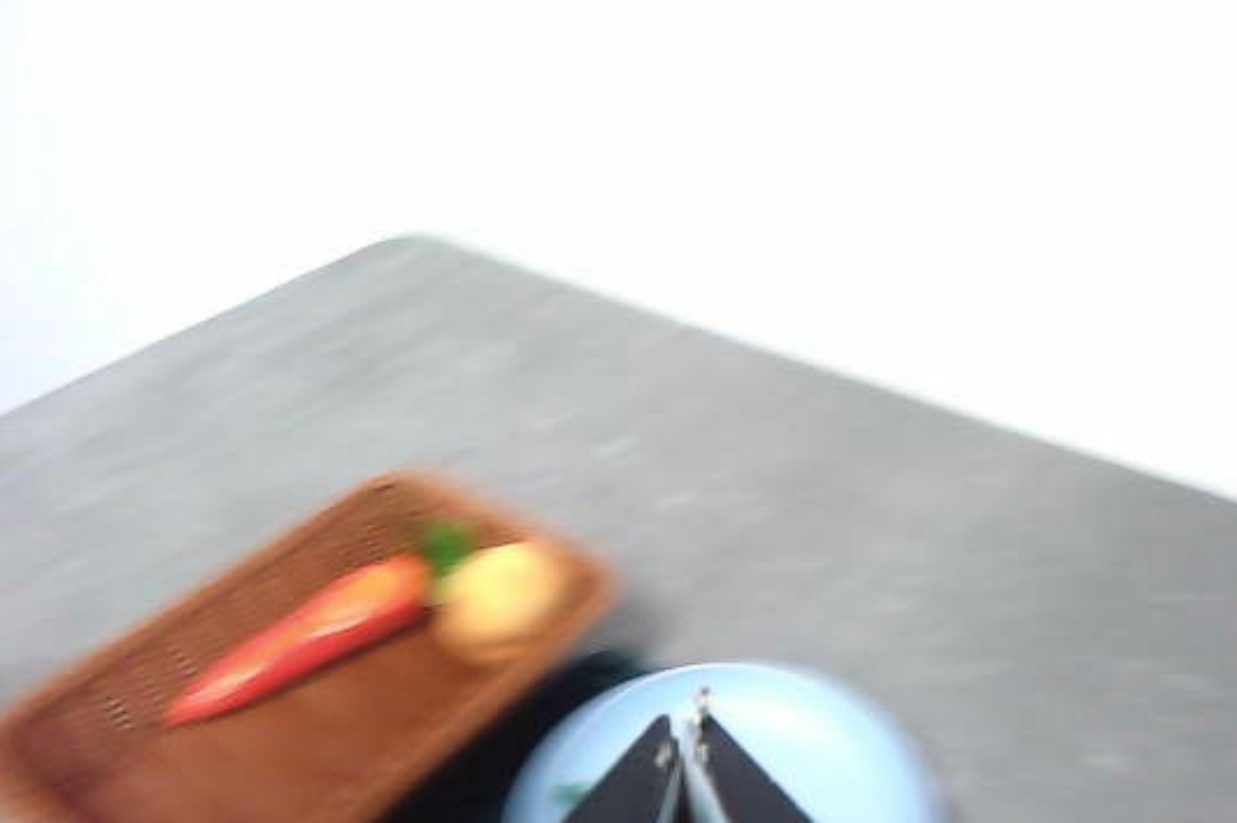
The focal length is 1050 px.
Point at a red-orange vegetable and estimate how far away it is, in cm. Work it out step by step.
Position in the image: (377, 600)
Edge pixels: (285, 619), (311, 671)
Apparent size = √((311 − 285)² + (671 − 619)²) = 58 px
Real size ≈ 3.3 cm
Depth = focal length × real size / apparent size = 1050 × 3.3 / 58 = 59.7 cm
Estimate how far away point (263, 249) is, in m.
0.991
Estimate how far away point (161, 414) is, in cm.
83.9
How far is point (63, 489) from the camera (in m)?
0.764
